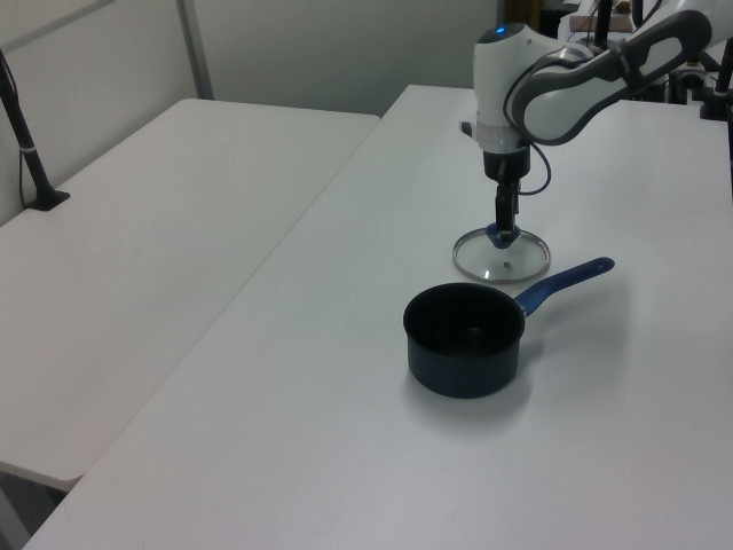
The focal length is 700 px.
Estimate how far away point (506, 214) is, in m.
1.119
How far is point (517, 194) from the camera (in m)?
1.145
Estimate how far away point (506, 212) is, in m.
1.117
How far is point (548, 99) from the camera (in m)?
0.918
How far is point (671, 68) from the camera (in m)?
0.868
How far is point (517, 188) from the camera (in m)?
1.146
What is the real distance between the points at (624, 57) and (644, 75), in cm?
3.3
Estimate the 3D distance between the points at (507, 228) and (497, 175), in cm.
8.7
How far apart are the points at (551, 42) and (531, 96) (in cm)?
12.3
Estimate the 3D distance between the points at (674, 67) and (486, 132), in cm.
29.0
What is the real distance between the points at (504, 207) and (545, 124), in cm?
20.4
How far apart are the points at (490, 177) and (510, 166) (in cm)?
4.0
